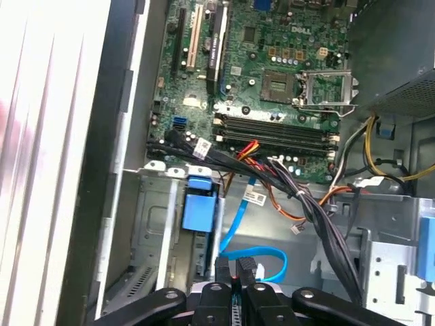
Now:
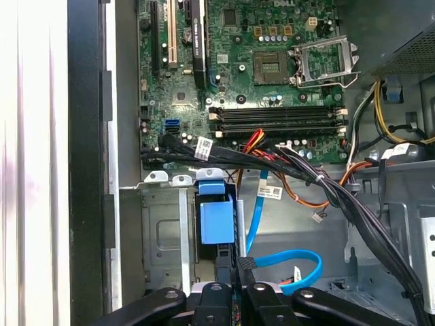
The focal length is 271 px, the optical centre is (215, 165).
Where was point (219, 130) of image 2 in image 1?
[220, 135]
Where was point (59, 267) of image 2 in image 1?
[55, 231]
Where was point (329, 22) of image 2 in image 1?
[339, 55]
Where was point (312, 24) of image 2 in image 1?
[322, 54]
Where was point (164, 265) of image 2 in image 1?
[150, 246]
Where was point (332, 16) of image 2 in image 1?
[343, 50]
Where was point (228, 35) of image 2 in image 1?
[245, 50]
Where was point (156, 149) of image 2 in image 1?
[161, 141]
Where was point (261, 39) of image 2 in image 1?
[273, 59]
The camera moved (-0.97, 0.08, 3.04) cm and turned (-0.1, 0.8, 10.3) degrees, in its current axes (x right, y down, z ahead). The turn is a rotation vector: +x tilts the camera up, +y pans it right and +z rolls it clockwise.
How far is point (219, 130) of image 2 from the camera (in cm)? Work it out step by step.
Match in image 1: (220, 135)
Lens distortion: small
Without the rotation = (220, 135) rotated by (0.1, -0.8, -10.3) degrees = (211, 134)
Parallax in x = 211 − 219 = -8 px, too small to triangulate
Estimated depth ≈ 30.4 cm
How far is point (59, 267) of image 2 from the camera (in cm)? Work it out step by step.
Match in image 1: (55, 231)
Lens distortion: small
Without the rotation = (55, 231) rotated by (0.1, -0.8, -10.3) degrees = (64, 259)
Parallax in y = 259 − 267 = -8 px, too small to triangulate
Estimated depth ≈ 31.9 cm
